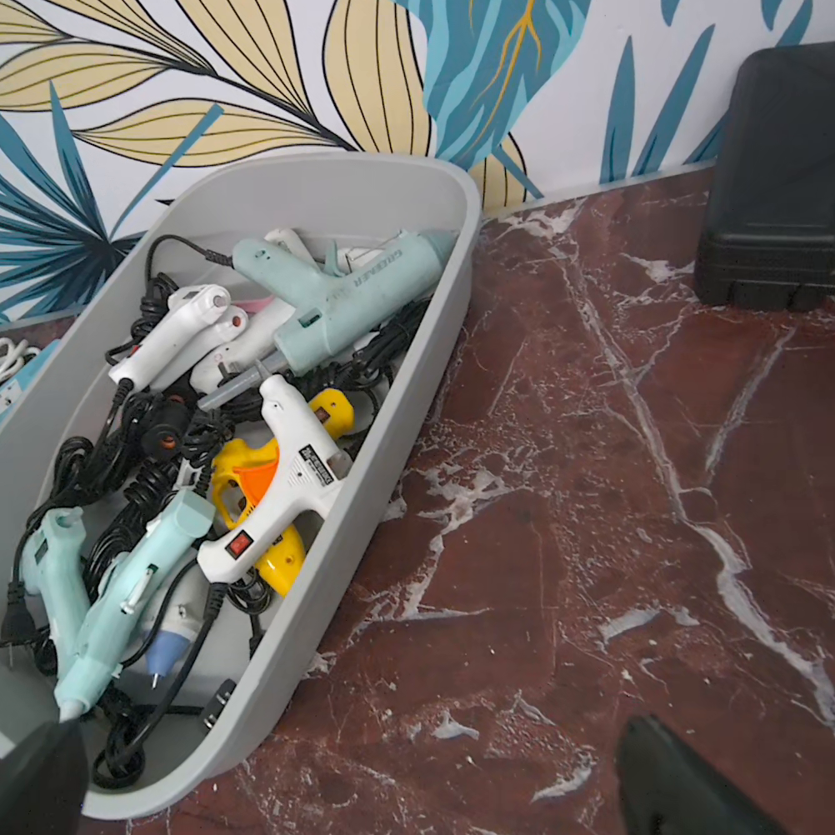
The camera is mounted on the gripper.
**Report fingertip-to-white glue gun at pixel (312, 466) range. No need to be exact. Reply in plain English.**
From the end effector fingertips to the white glue gun at pixel (312, 466) it is 27 cm.

